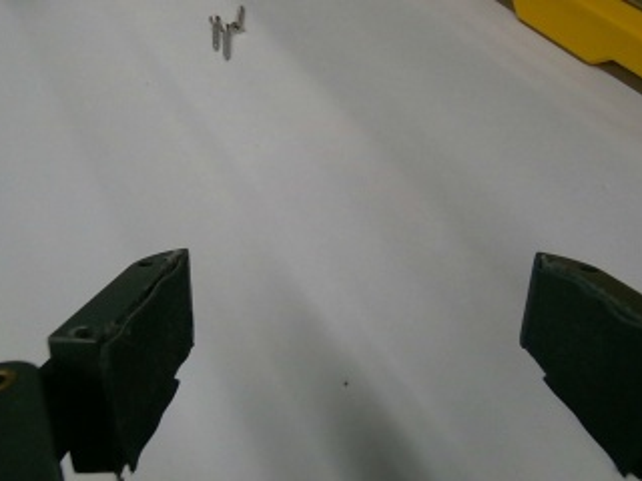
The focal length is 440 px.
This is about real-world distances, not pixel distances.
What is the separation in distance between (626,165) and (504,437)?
0.124m

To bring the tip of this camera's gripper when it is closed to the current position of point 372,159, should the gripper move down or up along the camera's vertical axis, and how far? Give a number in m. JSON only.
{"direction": "up", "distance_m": 0.043}

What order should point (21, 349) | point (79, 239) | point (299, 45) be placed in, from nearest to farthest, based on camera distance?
point (21, 349) < point (79, 239) < point (299, 45)

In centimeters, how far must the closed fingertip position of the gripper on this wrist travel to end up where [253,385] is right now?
6.5

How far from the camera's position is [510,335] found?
15.1cm

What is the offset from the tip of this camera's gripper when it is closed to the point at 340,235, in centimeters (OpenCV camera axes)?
(0.1, -0.9, 6.4)

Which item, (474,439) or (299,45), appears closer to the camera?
(474,439)

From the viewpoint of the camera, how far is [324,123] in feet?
0.681

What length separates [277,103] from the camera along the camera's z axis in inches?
8.54

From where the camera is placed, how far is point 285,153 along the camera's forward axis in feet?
0.657

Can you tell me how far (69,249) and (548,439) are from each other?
19.2 centimetres

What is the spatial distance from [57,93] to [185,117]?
8.1cm

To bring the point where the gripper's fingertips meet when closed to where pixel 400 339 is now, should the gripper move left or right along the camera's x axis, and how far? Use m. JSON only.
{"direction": "right", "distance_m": 0.021}

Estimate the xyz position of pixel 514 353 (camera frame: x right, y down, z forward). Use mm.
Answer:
(65, 38, 148)

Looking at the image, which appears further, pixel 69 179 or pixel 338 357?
pixel 69 179

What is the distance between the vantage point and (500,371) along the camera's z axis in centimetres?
14.5

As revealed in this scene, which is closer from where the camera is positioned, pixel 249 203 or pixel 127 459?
pixel 127 459

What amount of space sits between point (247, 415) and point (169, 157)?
4.91 inches

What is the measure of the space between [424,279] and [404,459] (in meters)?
0.062

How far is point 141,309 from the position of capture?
71 mm

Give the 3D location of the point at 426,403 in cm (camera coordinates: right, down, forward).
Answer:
(3.4, 5.3, 14.2)

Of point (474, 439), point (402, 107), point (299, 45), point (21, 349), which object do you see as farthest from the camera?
point (299, 45)

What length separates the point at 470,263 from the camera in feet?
0.542

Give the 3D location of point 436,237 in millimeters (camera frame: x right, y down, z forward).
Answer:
(45, -1, 172)

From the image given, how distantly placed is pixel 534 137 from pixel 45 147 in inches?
9.19

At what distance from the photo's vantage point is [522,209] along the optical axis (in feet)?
0.574

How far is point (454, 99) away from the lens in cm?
20.8
